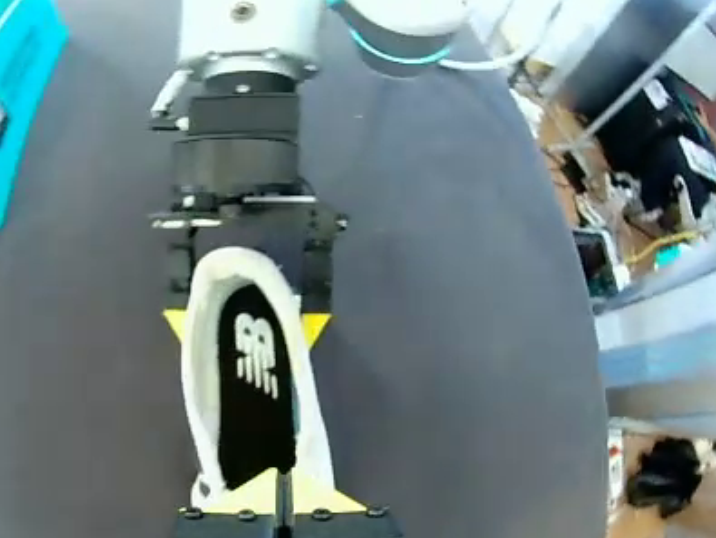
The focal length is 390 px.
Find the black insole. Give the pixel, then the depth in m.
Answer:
[251,379], 0.252 m

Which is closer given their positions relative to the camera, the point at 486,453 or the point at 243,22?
the point at 243,22

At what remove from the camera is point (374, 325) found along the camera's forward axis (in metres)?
0.325

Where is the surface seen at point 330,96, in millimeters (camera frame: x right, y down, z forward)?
(-24, -198, 409)

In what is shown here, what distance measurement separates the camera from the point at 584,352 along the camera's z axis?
1.201ft

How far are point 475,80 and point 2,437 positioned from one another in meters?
0.696

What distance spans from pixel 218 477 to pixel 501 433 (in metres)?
0.255

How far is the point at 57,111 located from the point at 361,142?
0.377 meters

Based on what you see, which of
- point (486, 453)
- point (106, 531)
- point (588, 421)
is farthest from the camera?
point (588, 421)

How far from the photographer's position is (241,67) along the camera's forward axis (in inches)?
7.99

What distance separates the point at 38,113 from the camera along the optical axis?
33.7 cm

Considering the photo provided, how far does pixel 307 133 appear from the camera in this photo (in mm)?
384

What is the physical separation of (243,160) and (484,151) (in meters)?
0.341

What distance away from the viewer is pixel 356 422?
29.3 centimetres

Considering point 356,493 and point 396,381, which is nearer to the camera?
point 356,493

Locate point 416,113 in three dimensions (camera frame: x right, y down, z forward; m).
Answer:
(0.074, -0.184, 0.425)

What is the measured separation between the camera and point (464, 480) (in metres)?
0.294

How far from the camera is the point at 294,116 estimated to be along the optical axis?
0.693 ft
